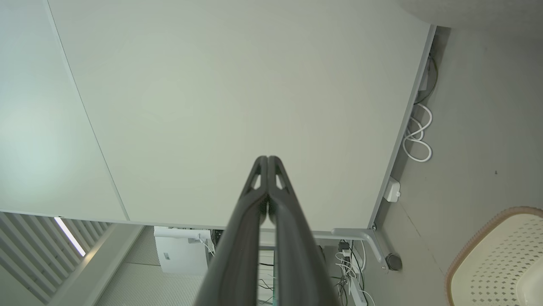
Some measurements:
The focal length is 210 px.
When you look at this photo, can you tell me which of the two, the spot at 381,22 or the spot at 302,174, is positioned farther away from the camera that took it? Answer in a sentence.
The spot at 302,174 is deeper.
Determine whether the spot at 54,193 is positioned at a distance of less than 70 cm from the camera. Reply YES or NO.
NO
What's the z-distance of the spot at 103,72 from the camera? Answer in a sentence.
The camera is 65.9 cm from the spot at 103,72.
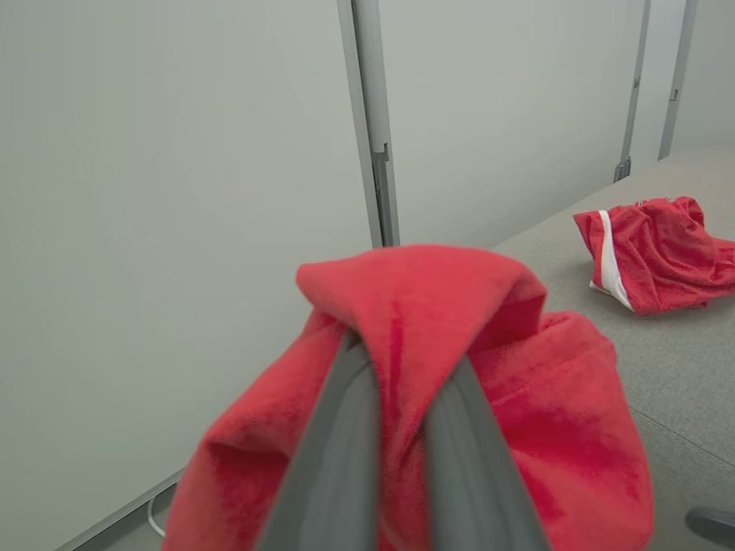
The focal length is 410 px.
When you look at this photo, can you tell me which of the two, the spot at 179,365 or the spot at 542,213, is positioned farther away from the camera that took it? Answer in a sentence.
The spot at 542,213 is deeper.
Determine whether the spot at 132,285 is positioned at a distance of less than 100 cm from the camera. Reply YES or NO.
YES
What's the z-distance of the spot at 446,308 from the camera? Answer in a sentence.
The camera is 8.0 cm from the spot at 446,308.
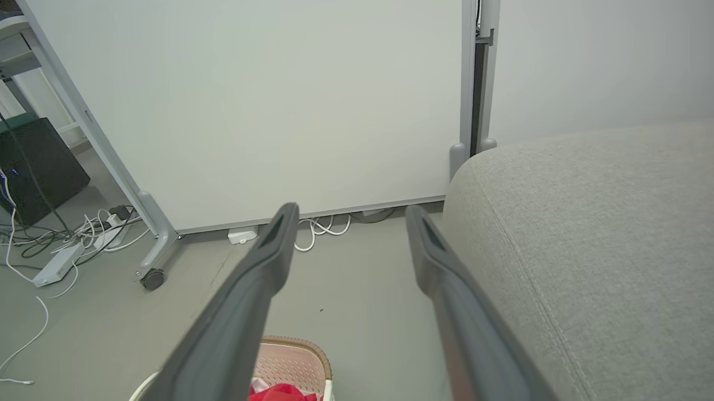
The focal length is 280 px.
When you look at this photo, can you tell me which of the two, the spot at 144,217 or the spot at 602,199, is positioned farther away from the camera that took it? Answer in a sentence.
The spot at 144,217 is deeper.
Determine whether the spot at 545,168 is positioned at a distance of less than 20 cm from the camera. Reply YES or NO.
NO
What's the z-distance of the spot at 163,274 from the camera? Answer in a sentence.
The camera is 83.3 cm from the spot at 163,274.
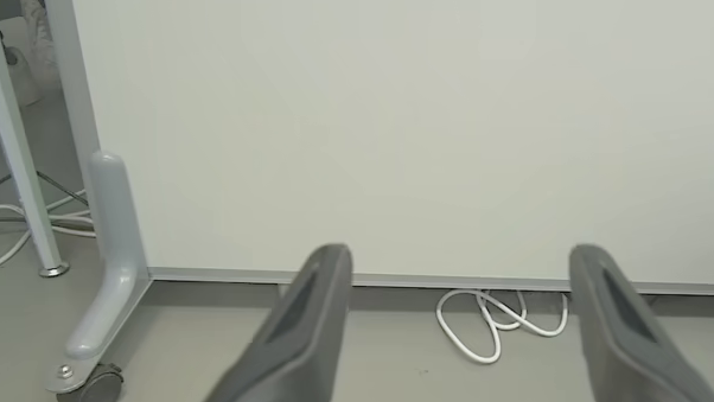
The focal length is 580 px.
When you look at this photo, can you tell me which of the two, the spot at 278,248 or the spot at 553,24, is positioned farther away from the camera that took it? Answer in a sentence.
The spot at 278,248 is deeper.
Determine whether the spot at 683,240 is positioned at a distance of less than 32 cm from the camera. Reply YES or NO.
NO
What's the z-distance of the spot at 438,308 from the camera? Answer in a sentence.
The camera is 86.4 cm from the spot at 438,308.
